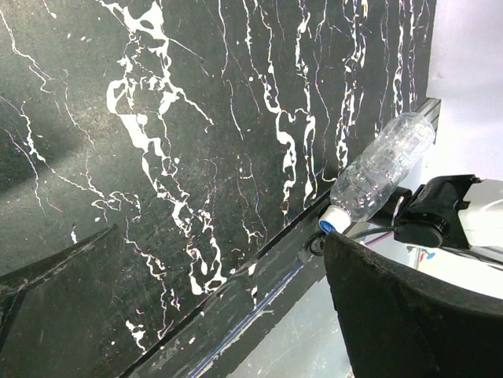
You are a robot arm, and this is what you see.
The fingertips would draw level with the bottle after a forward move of 0.192 m.
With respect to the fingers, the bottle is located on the right.
